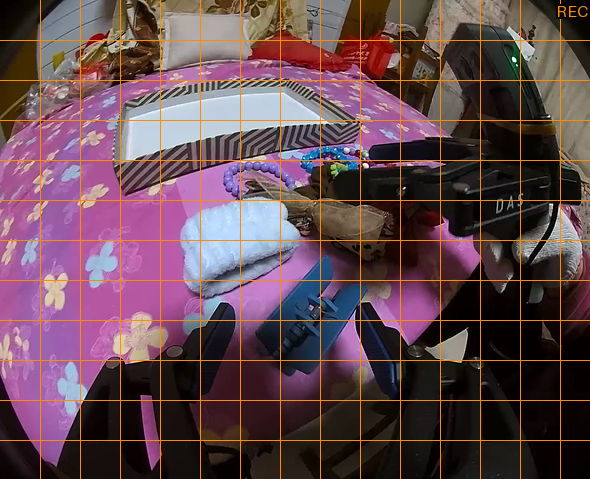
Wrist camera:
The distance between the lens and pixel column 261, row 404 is 12 cm.
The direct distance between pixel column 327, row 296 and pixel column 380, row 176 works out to 10 cm.
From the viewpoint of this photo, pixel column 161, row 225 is 17 cm away.
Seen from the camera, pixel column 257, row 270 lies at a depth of 16 cm.
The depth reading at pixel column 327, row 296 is 17 cm.
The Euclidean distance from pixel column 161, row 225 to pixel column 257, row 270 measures 10 cm.
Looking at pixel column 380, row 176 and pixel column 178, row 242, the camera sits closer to pixel column 380, row 176.
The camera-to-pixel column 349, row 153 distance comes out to 30 cm.
